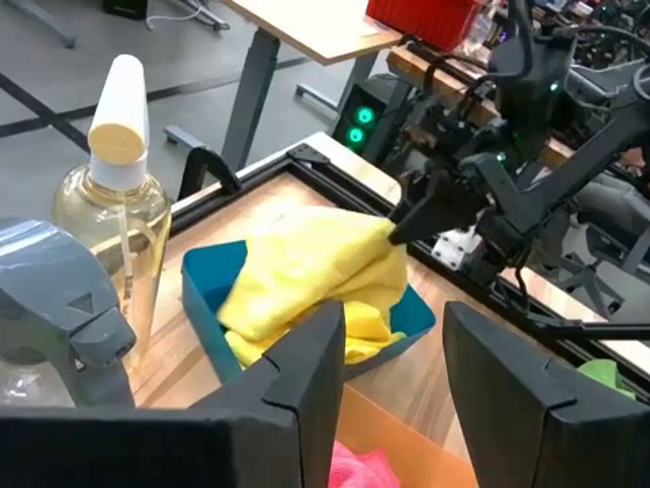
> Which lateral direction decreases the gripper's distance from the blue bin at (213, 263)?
left
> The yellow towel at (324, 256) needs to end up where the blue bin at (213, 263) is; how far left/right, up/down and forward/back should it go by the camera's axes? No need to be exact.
left: 120 mm / down: 8 mm / forward: 14 mm
